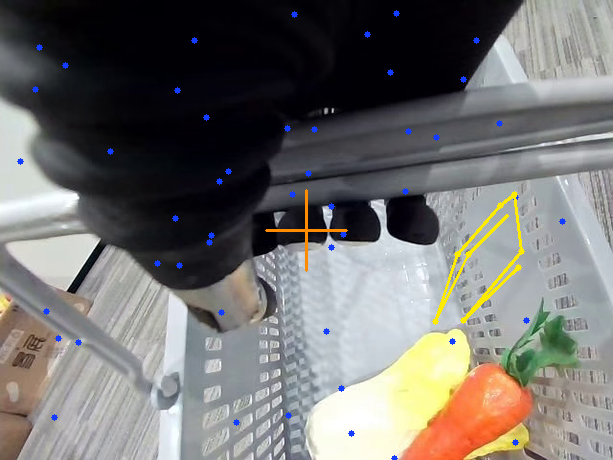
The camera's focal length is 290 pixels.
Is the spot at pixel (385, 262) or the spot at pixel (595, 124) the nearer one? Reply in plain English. The spot at pixel (595, 124), I think.
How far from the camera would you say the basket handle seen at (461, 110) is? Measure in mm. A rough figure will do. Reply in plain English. 69 mm or so.
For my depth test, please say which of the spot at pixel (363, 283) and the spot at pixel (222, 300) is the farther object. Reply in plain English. The spot at pixel (363, 283) is further.
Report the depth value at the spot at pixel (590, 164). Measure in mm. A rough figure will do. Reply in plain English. The camera is 78 mm from the spot at pixel (590, 164).
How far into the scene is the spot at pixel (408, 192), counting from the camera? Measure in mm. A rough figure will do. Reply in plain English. Its depth is about 86 mm.
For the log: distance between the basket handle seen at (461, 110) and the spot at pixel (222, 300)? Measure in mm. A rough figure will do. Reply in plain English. Straight line: 78 mm.
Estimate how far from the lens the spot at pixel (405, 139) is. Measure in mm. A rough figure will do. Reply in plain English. That's 74 mm.
